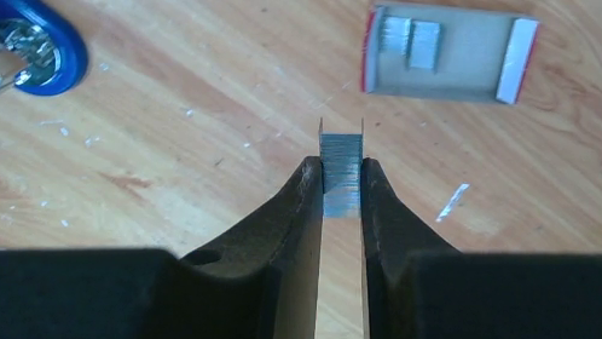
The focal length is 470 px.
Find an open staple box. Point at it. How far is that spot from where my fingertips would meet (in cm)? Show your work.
Where the fingertips would meet: at (342, 170), depth ≈ 14.9 cm
Open staple box: at (463, 69), depth ≈ 20.1 cm
Ahead = object depth − fingertip depth = 20.1 − 14.9 = 5.2 cm
Right of the fingertips ≈ 5.0 cm
Down from the fingertips ≈ -3.6 cm
Total distance = √(ahead² + right² + down²) = √(5.2² + 5.0² + (-3.6)²) = 8.1 cm
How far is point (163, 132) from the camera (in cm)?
21.5
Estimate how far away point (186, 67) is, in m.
0.201
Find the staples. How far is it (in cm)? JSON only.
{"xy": [341, 157], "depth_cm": 14.6}
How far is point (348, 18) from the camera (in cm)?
19.3
